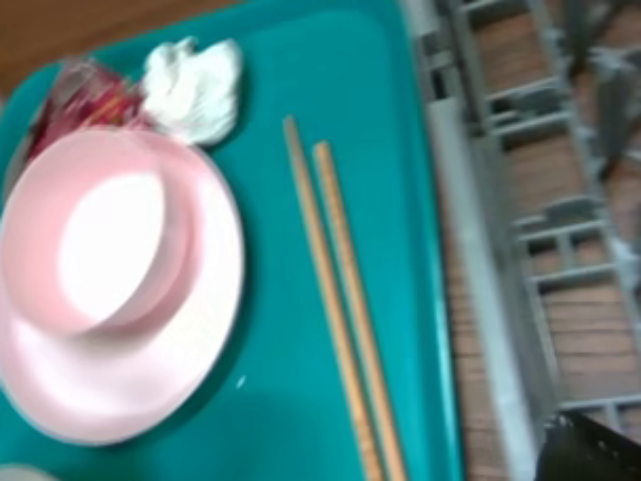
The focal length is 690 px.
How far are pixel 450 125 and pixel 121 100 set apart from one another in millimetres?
228

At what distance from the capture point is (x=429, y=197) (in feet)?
1.127

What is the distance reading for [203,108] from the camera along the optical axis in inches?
15.18

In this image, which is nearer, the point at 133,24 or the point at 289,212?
the point at 289,212

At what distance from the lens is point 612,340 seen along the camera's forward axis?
12.22 inches

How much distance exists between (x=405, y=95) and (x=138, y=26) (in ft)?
0.695

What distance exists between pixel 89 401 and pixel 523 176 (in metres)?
0.265

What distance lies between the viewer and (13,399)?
15.42 inches

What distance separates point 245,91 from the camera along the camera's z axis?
41.1 cm

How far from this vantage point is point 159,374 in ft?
1.237

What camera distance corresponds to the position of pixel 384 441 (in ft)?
1.086

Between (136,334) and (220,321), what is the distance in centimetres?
6.3

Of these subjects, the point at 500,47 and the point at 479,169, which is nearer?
the point at 479,169

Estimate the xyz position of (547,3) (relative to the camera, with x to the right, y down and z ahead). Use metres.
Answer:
(0.112, -0.120, 0.358)

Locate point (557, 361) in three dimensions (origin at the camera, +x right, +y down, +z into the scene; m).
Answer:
(0.099, 0.051, 0.315)

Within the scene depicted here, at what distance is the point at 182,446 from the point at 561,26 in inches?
11.04

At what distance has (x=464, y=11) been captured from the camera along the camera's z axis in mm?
359

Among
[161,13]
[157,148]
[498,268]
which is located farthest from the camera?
[161,13]

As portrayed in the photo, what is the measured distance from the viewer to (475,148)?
27.0 cm

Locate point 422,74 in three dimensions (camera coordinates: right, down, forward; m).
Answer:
(0.038, -0.063, 0.267)

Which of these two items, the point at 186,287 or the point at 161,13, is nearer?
the point at 186,287

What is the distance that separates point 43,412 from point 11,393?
0.99 inches

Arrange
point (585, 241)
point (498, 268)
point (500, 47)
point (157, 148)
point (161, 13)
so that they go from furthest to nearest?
point (161, 13)
point (157, 148)
point (500, 47)
point (585, 241)
point (498, 268)
